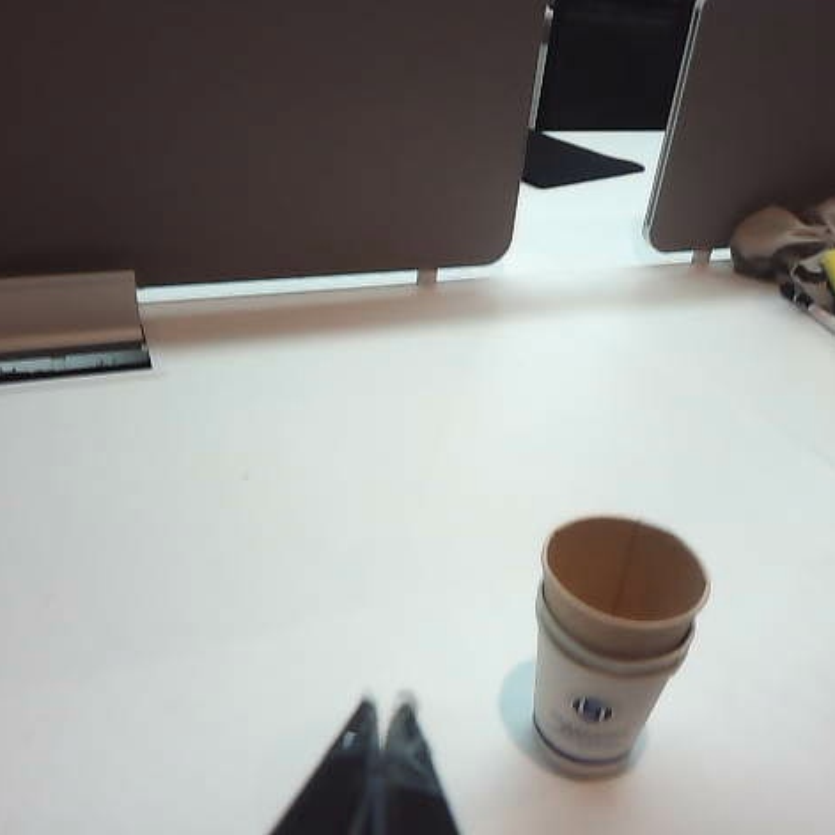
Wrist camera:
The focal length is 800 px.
the tan-brown cup distance (gripper tips) (centimeters): 33.0
